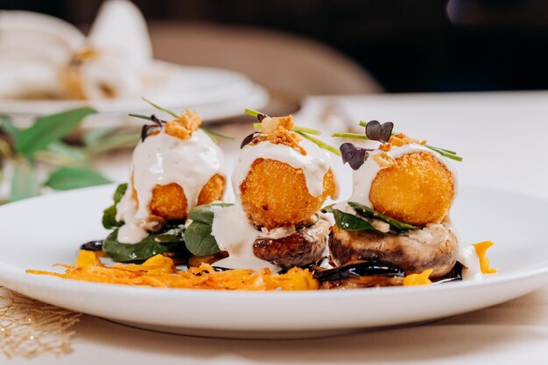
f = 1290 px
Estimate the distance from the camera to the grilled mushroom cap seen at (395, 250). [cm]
56
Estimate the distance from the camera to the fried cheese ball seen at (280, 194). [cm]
58
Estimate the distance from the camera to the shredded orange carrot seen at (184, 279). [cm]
55
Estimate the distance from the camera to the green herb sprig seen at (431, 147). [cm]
59
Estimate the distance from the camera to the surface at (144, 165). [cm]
63
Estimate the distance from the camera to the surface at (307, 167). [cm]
58
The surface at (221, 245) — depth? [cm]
60
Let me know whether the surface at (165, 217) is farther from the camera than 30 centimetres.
yes
